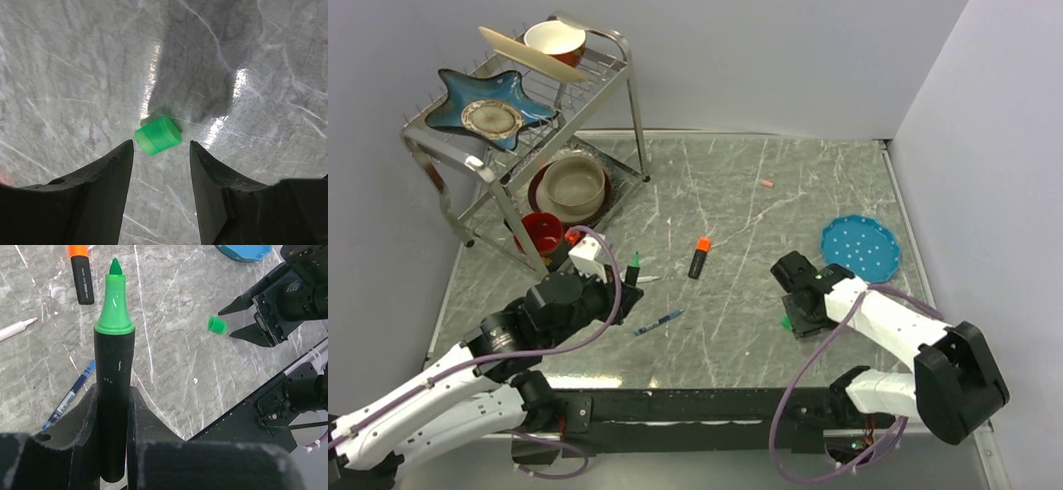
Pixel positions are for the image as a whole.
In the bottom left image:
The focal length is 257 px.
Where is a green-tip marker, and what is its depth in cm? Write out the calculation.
Position in the image: (114, 358)
Edge pixels: (96, 370), (131, 370)
Apparent span = 131 - 96 = 35 px
Real span ≈ 1.5 cm
Distance from the camera = focal length · real span / apparent span = 257 · 1.5 / 35 = 11.0 cm
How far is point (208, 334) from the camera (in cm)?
46.2
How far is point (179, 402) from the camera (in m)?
0.40
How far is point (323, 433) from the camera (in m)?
0.51
